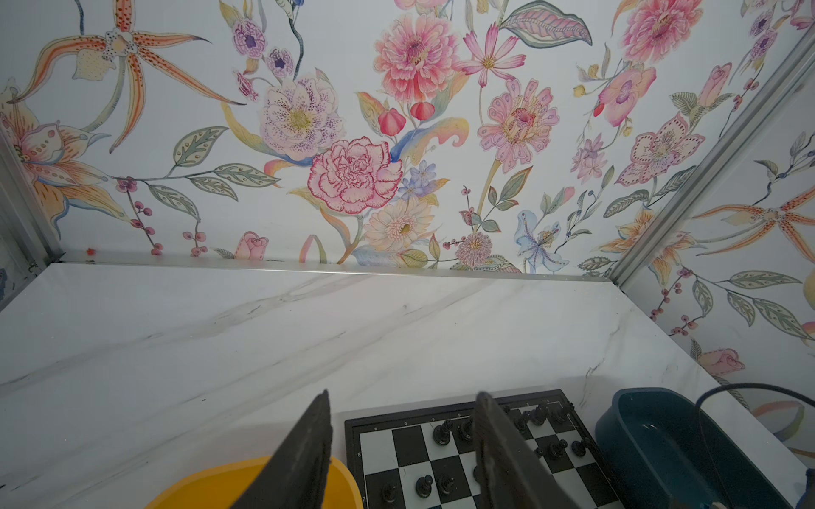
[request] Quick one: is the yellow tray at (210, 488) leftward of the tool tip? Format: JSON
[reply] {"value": true}
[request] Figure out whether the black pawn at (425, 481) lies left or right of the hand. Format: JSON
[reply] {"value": "right"}
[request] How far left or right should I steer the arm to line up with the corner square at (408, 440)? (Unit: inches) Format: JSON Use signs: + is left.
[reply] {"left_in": -0.3}
